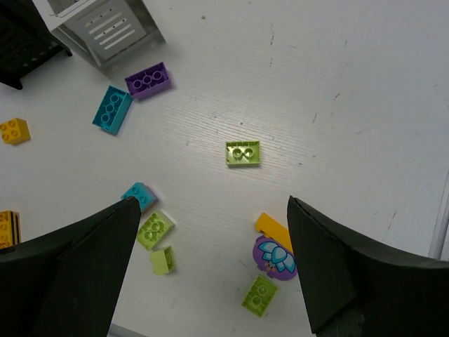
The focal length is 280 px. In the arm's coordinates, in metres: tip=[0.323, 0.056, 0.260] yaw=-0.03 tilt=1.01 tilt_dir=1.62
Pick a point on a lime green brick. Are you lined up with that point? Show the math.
Lime green brick: at (262, 291)
Where the gripper would land, going straight down: (240, 204)
Gap right in the picture ≈ 0.031 m
Gap up in the picture ≈ -0.113 m
Picture right, in the arm's axes = (cos(yaw), sin(yaw)) = (cos(-0.03), sin(-0.03)) = (1.000, -0.030)
Picture up, in the arm's axes = (-sin(yaw), cos(yaw)) = (0.030, 1.000)
Move = gap right × picture right + gap up × picture up = 0.031 × (1.000, -0.030) + (-0.113) × (0.030, 1.000) = (0.028, -0.114) m
Target = tip + move = (0.323, 0.056) + (0.028, -0.114) = (0.351, -0.058) m
Length of the move = √(0.028² + (-0.114)²) = 0.117 m
Lined up (within 0.02 m)? 0.117 ≥ 0.02, so no
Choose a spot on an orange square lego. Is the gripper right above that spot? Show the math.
Orange square lego: at (15, 130)
Where the gripper would land, going straight down: (240, 204)
Gap right in the picture ≈ -0.345 m
Gap up in the picture ≈ 0.110 m
Picture right, in the arm's axes = (cos(yaw), sin(yaw)) = (cos(-0.03), sin(-0.03)) = (1.000, -0.030)
Picture up, in the arm's axes = (-sin(yaw), cos(yaw)) = (0.030, 1.000)
Move = gap right × picture right + gap up × picture up = -0.345 × (1.000, -0.030) + 0.110 × (0.030, 1.000) = (-0.342, 0.120) m
Target = tip + move = (0.323, 0.056) + (-0.342, 0.120) = (-0.019, 0.176) m
Length of the move = √((-0.342)² + 0.120²) = 0.362 m
Lined up (within 0.02 m)? 0.362 ≥ 0.02, so no
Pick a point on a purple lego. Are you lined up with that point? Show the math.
Purple lego: at (151, 81)
Where the gripper would land, going straight down: (240, 204)
Gap right in the picture ≈ -0.128 m
Gap up in the picture ≈ 0.178 m
Picture right, in the arm's axes = (cos(yaw), sin(yaw)) = (cos(-0.03), sin(-0.03)) = (1.000, -0.030)
Picture up, in the arm's axes = (-sin(yaw), cos(yaw)) = (0.030, 1.000)
Move = gap right × picture right + gap up × picture up = -0.128 × (1.000, -0.030) + 0.178 × (0.030, 1.000) = (-0.123, 0.182) m
Target = tip + move = (0.323, 0.056) + (-0.123, 0.182) = (0.200, 0.238) m
Length of the move = √((-0.123)² + 0.182²) = 0.220 m
Lined up (within 0.02 m)? 0.220 ≥ 0.02, so no
